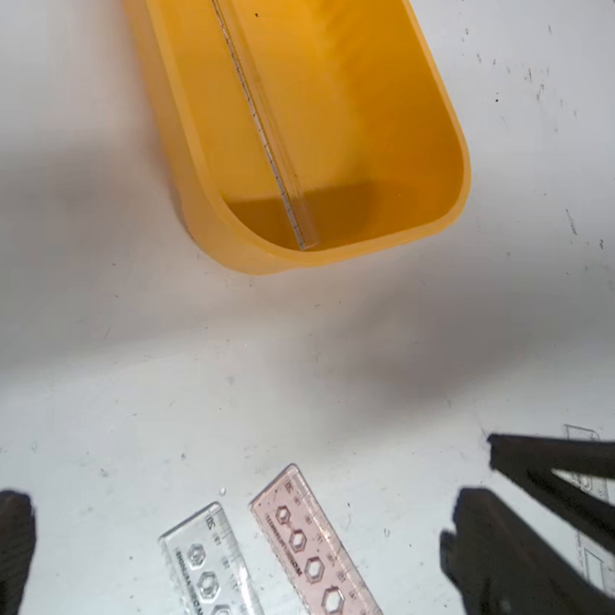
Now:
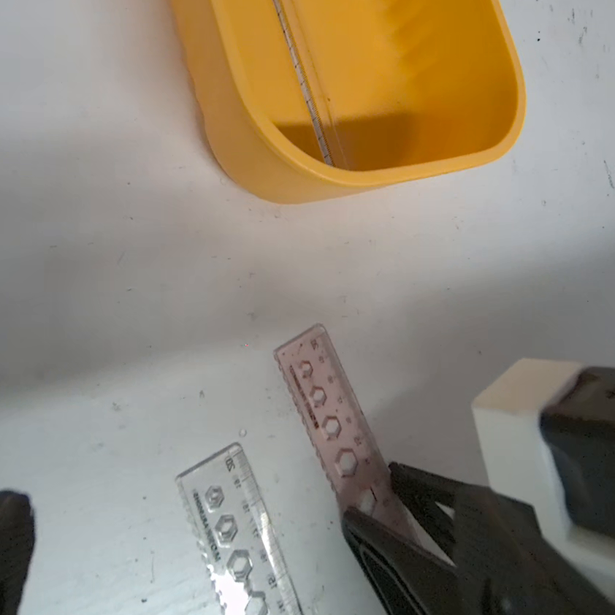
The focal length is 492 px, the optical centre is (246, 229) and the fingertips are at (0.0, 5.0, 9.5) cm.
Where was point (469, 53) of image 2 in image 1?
[420, 128]
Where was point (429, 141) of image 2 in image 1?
[390, 208]
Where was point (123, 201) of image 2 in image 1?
[108, 280]
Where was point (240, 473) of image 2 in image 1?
[220, 531]
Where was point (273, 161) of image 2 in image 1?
[237, 241]
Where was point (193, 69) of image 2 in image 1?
[168, 154]
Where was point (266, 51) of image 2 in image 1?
[232, 135]
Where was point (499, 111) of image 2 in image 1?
[448, 181]
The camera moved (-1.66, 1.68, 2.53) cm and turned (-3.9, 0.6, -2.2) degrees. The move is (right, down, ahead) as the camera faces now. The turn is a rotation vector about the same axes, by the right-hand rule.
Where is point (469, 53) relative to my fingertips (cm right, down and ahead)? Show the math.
In image 1: (420, 128)
Lens distortion: small
Without the rotation = (420, 128) rotated by (3.9, -0.6, 2.2) degrees = (421, 100)
Disparity in x = 421 - 469 = -48 px
Pixels from centre = 421 - 246 = 175 px
Depth = (focal length · move right - pixels from centre · move ahead) / disparity = (492 · (-1.66) - 175 · 2.53) / (-48) = (-816.72 - 442.75) / (-48) = -1259.47 / (-48) = 26.2 cm
Right of the camera ≈ 11.9 cm
Down from the camera ≈ -8.8 cm
From the fingertips = (right, down, depth) - fingertips = (11.9, -8.8, 26.2) - (0.0, 5.0, 9.5) = (11.9, -13.8, 16.7) cm
Is that point where the fingertips would close? no
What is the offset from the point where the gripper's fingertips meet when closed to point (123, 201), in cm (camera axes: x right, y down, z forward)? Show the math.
In image 1: (108, 280)
Lens distortion: small, but non-square pixels can throw off triangulation
Depth ≈ 22.1 cm
Right of the camera = (x - centre x) · depth / focal length = (123 - 246) · 22.1 / 492 = -5.5 cm
Down from the camera = (y - centre y) · depth / focal length = (201 - 229) · 22.1 / 492 = -1.3 cm
From the fingertips = (right, down, depth) - fingertips = (-5.5, -1.3, 22.1) - (0.0, 5.0, 9.5) = (-5.5, -6.3, 12.6) cm
Is that point where the fingertips would close? no
